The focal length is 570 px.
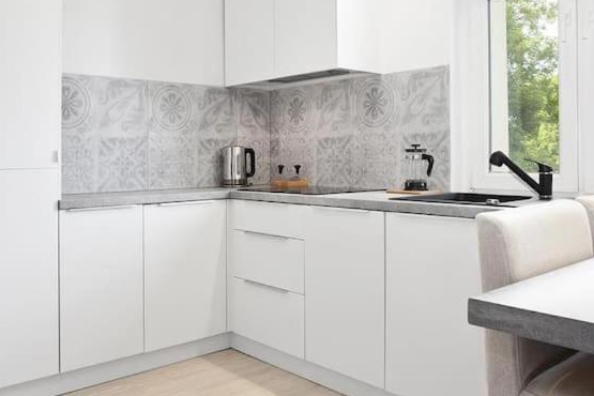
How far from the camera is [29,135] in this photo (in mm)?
2378

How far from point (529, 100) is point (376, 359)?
4.35 feet

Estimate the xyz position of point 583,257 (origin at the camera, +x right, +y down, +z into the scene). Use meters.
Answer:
(0.65, 0.13, 1.33)

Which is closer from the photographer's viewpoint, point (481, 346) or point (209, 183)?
point (481, 346)

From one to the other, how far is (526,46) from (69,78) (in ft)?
7.35

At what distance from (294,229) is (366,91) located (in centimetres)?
94

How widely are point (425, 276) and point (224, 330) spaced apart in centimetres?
133

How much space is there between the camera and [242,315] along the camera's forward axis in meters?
3.05

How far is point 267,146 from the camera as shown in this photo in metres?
3.80

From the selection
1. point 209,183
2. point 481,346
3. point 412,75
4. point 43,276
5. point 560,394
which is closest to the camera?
point 560,394

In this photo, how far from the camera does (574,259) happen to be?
4.25 ft

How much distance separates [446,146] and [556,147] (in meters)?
0.49

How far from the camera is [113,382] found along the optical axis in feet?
8.93

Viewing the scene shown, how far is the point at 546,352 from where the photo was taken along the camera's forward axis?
4.19 ft

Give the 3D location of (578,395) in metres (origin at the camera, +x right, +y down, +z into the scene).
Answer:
(0.53, 0.37, 1.12)

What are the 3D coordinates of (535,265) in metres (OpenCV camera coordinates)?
(0.47, 0.13, 1.16)

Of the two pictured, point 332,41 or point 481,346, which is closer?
point 481,346

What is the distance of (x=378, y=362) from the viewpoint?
2.37 meters

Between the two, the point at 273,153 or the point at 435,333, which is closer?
the point at 435,333

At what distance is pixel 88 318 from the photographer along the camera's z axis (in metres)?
2.59

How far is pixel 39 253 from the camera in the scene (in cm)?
242

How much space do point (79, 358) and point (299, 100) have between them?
75.4 inches

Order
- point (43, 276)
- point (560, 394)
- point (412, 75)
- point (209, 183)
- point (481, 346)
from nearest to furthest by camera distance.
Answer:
point (560, 394), point (481, 346), point (43, 276), point (412, 75), point (209, 183)
